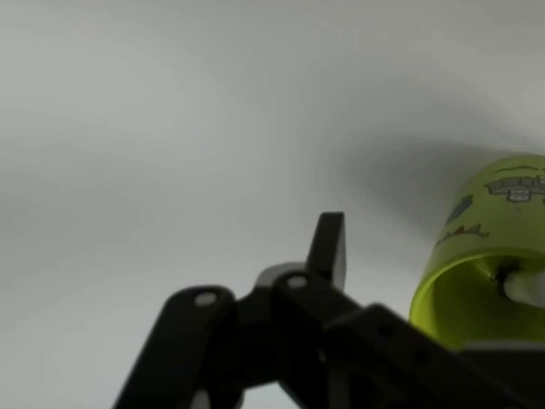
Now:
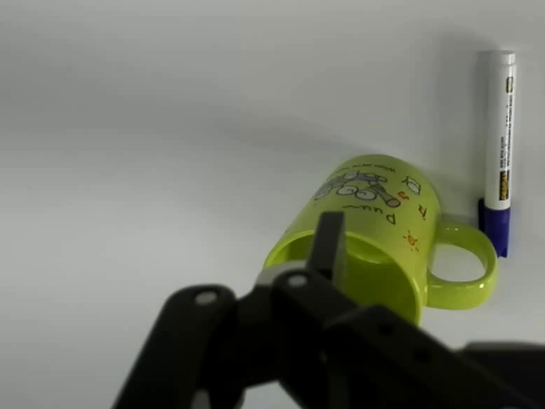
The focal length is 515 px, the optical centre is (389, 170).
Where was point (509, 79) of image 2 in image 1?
out of view
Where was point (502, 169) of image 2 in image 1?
hidden
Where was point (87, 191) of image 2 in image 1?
[99, 231]
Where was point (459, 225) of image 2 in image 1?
hidden
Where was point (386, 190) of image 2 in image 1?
hidden
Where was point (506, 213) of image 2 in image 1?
hidden
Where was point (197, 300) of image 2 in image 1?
on the gripper
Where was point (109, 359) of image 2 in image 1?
[87, 378]
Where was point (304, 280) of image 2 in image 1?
on the gripper
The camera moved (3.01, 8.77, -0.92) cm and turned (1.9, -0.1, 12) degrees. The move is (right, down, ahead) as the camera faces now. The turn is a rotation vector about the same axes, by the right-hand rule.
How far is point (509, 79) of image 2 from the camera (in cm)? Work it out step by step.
Match in image 1: out of view, so can't triangulate
Depth by eye ≈ 29.8 cm
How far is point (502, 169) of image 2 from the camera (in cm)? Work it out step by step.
Match in image 1: hidden, so can't triangulate
Depth by eye ≈ 32.1 cm
